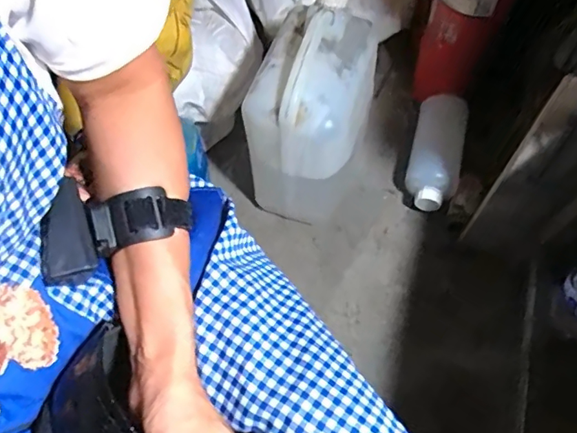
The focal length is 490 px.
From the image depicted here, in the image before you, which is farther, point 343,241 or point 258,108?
point 343,241

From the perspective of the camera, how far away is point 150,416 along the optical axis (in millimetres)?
293

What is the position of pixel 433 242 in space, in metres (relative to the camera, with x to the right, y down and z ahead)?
(0.248, 0.045, 0.844)

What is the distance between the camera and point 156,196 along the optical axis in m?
0.34

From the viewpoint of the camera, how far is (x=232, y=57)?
2.795 ft

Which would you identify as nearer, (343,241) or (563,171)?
(563,171)

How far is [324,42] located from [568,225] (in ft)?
1.39

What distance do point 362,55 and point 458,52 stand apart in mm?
259

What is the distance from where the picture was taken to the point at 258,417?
12.17 inches

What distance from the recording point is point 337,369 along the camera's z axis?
329 mm

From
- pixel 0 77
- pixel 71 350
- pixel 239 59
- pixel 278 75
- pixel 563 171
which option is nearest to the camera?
pixel 0 77

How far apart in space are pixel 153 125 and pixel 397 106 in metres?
0.71

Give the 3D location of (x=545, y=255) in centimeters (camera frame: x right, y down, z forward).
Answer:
(37.5, 5.7, 71.8)

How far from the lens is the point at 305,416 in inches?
11.88

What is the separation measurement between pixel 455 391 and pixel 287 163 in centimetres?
42.7

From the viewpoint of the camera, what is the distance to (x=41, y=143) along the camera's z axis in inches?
10.93

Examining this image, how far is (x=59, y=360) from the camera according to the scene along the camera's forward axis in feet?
1.10

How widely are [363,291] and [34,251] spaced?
600mm

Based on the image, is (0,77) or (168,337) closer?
(0,77)

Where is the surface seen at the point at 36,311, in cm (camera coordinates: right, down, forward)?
(-16.2, 6.1, 31.8)

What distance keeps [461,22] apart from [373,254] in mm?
416

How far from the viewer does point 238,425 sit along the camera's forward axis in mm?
315

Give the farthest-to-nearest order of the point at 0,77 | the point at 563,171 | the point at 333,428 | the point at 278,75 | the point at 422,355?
the point at 422,355 > the point at 278,75 > the point at 563,171 > the point at 333,428 > the point at 0,77
